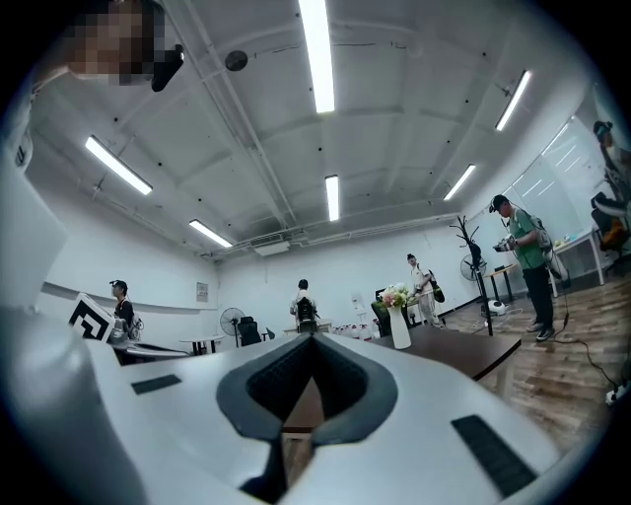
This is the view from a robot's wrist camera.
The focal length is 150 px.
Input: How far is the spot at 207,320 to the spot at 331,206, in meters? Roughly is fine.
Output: 4.3m
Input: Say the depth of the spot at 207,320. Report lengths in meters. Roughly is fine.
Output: 3.4m
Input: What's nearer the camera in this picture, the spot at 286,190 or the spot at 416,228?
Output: The spot at 286,190
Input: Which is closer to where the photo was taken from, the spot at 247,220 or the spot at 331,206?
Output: The spot at 331,206
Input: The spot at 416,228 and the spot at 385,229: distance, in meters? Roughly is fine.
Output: 1.2m
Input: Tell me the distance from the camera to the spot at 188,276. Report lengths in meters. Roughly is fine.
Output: 3.1m
